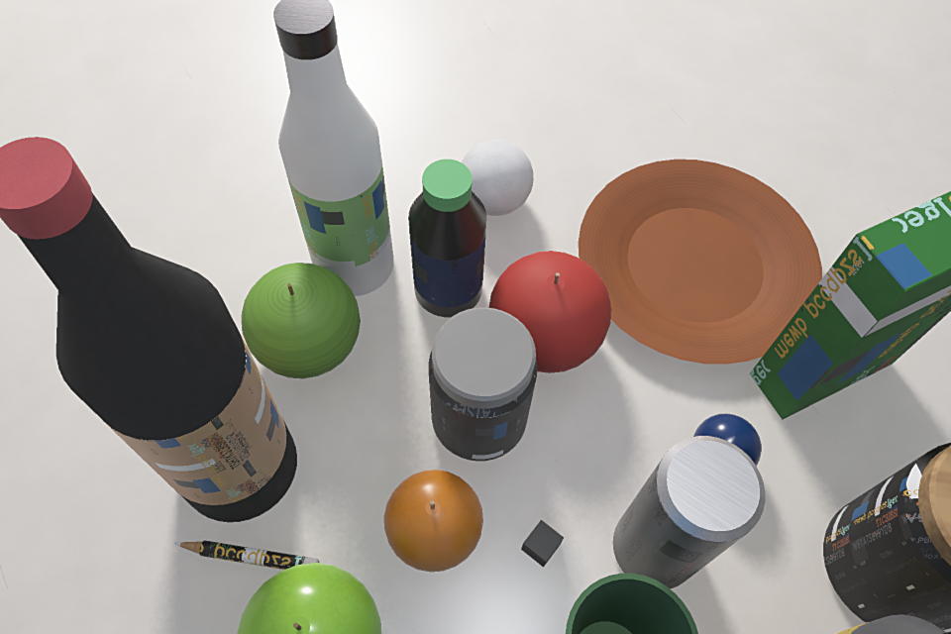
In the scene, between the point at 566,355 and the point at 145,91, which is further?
the point at 145,91

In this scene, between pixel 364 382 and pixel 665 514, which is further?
pixel 364 382

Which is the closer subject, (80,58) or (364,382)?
(364,382)

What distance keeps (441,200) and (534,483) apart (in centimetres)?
19.3

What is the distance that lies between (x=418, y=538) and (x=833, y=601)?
0.851 ft

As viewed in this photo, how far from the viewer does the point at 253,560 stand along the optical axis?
49.3 cm

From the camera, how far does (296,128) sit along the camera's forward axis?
1.495ft

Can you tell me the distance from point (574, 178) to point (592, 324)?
177mm

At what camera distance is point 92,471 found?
526mm

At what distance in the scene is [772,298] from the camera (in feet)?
1.938

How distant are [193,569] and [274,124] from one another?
0.358m

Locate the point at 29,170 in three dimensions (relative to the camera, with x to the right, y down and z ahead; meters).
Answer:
(-0.147, -0.048, 0.267)

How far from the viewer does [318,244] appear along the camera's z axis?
0.540m

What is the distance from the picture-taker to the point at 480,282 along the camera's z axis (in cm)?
57.4

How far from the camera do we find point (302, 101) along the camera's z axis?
440 mm

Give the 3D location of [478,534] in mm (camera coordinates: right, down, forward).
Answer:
(2, 128, 478)

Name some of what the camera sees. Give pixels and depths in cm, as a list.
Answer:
- jar [481, 382]: 45.0 cm
- bottle [149, 344]: 33.3 cm

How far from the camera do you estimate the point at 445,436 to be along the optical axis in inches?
20.24
